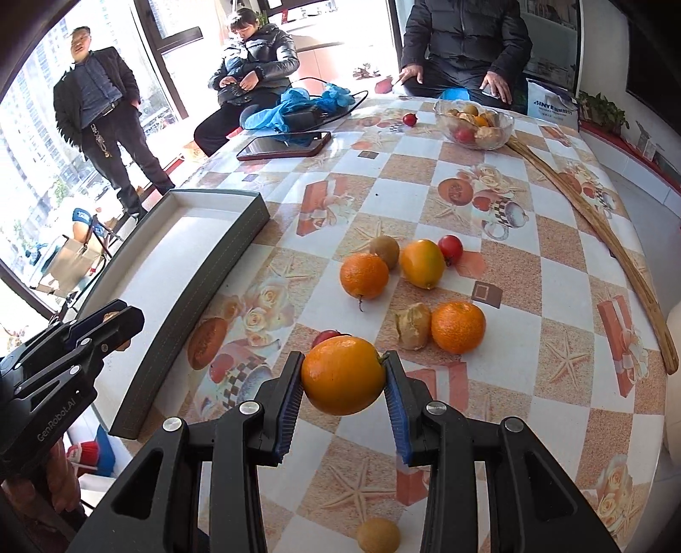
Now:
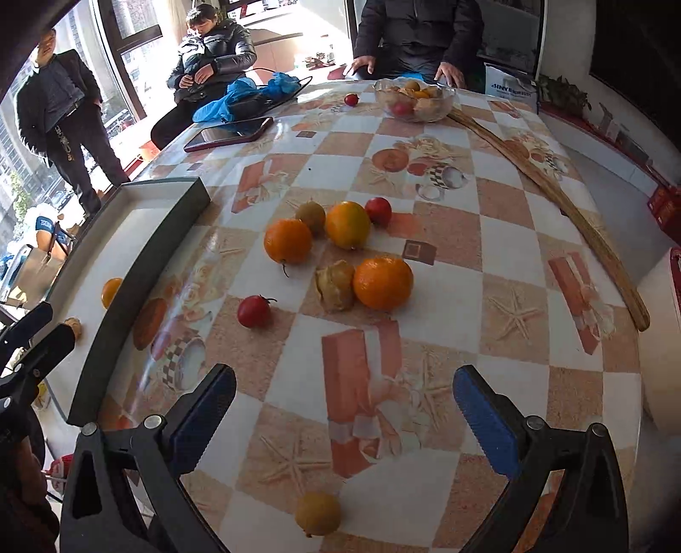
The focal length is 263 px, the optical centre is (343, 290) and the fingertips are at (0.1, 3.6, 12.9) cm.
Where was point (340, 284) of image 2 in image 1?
[419, 326]
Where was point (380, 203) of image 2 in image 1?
[452, 242]
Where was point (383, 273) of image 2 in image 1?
[462, 320]
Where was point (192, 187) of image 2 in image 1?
[253, 203]
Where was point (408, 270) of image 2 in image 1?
[482, 317]
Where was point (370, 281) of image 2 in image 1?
[450, 328]
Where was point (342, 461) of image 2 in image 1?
[405, 491]
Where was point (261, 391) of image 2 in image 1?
[332, 423]
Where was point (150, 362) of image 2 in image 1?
[208, 384]
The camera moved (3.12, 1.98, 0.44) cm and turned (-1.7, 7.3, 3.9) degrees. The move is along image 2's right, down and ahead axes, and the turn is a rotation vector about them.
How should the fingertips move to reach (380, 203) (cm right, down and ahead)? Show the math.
Same point in image 1: (452, 242)
Lens distortion: too large to triangulate
Depth by eye: about 20.3 cm
Right of the camera: about 3.0 cm
Down from the camera: about -7.0 cm
Offset = (right, down, depth) - fingertips = (3.0, -7.0, 20.3) - (0.1, 3.6, 12.9) = (2.9, -10.6, 7.4) cm
If I closed now, would that point be between the fingertips? no
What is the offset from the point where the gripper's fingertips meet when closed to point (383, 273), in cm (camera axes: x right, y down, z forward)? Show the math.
Same point in image 1: (462, 320)
Lens distortion: too large to triangulate
Depth by eye: about 15.6 cm
Right of the camera = (x - centre x) * depth / focal length = (383 - 343) * 15.6 / 263 = 2.4 cm
Down from the camera = (y - centre y) * depth / focal length = (273 - 290) * 15.6 / 263 = -1.0 cm
Offset = (right, down, depth) - fingertips = (2.4, -1.0, 15.6) - (0.1, 3.6, 12.9) = (2.3, -4.6, 2.7) cm
If I closed now, would that point be between the fingertips? no
